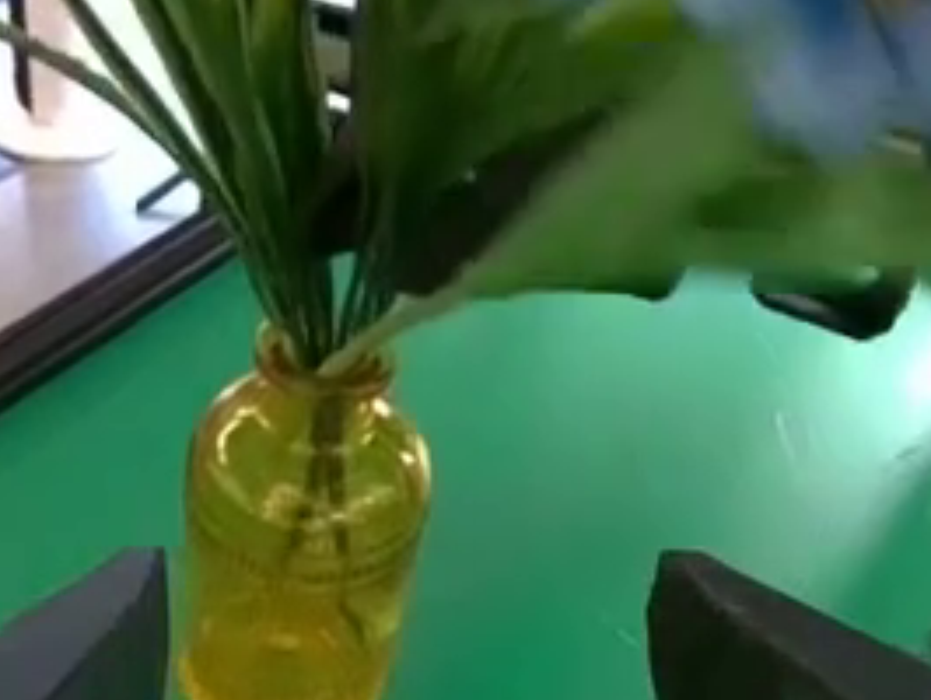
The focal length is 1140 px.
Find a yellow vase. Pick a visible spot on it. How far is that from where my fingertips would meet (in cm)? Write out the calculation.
Where the fingertips would meet: at (418, 606), depth: about 11.0 cm
Yellow vase: at (306, 551), depth: about 27.7 cm
Forward = object depth - fingertip depth = 27.7 - 11.0 = 16.7 cm
Right of the fingertips: about -1.2 cm
Down from the fingertips: about 1.6 cm
Distance = sqrt(forward^2 + right^2 + down^2) = sqrt(16.7^2 + (-1.2)^2 + 1.6^2) = 16.8 cm
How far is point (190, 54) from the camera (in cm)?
21.6
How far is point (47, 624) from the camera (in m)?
0.085
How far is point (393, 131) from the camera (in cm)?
20.8
